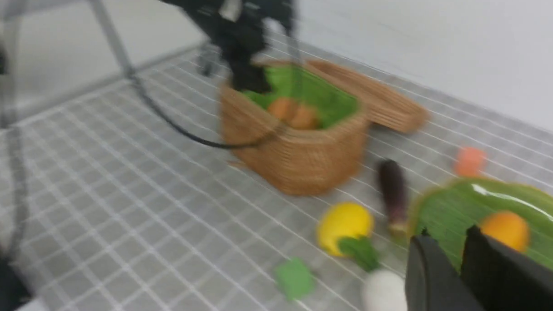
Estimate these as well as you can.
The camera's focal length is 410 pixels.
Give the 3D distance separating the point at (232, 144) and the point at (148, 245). 22.5cm.
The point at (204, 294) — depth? 53.2cm.
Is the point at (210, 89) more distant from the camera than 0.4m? Yes.
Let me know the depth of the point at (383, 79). 96.1cm.
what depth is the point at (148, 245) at 60.1cm.
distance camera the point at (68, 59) 93.2cm.
